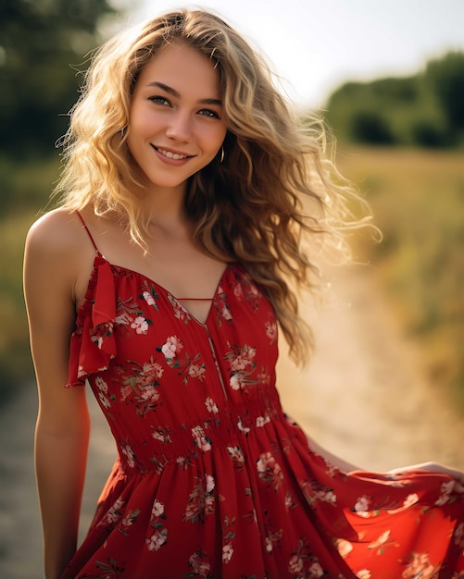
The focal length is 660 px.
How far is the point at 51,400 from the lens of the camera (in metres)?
2.08

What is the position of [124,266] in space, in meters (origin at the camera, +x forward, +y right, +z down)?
(2.07, -0.34, -0.07)

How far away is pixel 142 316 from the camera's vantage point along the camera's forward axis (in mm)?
1992

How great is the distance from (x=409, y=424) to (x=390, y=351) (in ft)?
6.44

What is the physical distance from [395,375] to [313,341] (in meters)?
3.98

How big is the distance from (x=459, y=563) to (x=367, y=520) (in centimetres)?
31

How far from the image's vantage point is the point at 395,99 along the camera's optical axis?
3450cm

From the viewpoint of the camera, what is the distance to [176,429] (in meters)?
2.02

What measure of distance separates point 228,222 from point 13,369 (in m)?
3.55

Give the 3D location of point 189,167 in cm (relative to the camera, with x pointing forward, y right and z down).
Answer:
(216, -14, -40)

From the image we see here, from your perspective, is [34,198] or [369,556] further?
[34,198]

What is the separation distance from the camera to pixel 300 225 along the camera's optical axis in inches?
107

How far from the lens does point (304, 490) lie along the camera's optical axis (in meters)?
2.14

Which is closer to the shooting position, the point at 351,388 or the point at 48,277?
the point at 48,277

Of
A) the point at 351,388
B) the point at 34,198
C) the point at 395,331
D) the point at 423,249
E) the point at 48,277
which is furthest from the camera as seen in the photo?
the point at 34,198

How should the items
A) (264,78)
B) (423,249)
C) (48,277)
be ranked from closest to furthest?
(48,277)
(264,78)
(423,249)

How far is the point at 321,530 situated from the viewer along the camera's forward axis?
213 centimetres

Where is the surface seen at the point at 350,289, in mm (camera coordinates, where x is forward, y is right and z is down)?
(10008, 1804, -7)

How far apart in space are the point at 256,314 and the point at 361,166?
59.8 ft

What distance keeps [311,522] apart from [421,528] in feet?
1.20

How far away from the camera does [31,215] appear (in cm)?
988

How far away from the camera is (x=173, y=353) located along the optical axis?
198 centimetres

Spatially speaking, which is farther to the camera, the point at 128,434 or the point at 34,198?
the point at 34,198
